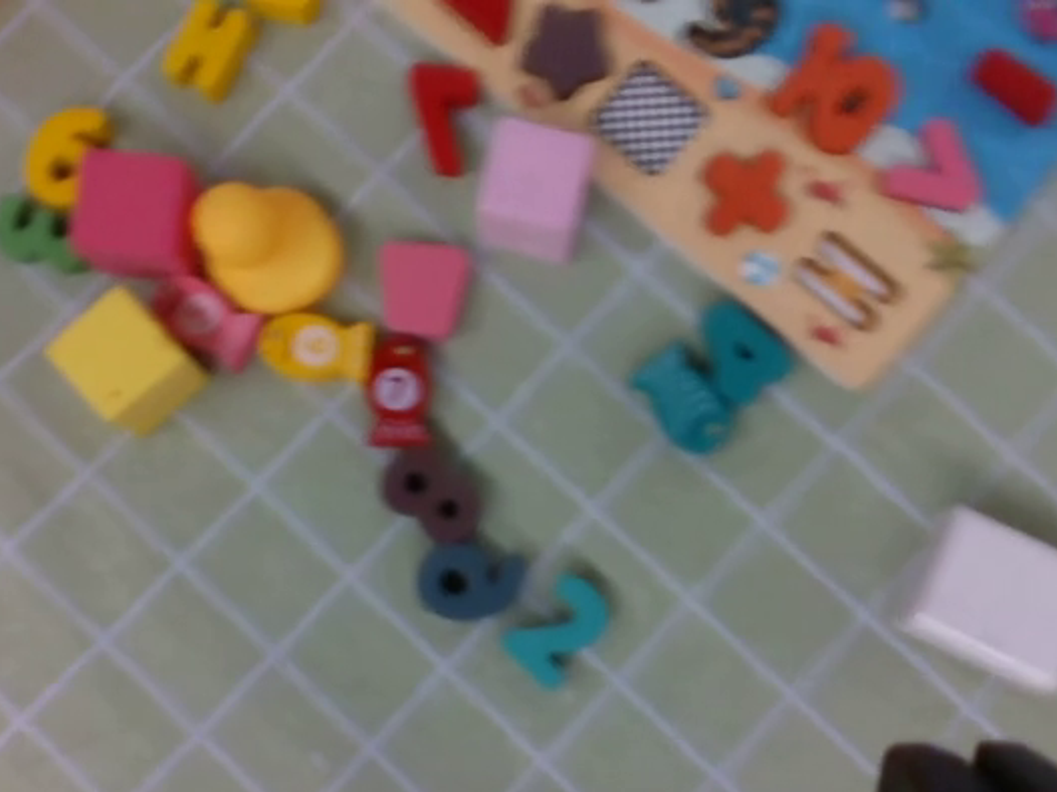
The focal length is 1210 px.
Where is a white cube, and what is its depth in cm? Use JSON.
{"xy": [1003, 598], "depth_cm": 42.5}
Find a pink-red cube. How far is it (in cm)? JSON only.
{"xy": [133, 212], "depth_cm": 43.1}
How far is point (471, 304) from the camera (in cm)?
46.5
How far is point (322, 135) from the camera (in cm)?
47.6
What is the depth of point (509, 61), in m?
0.474
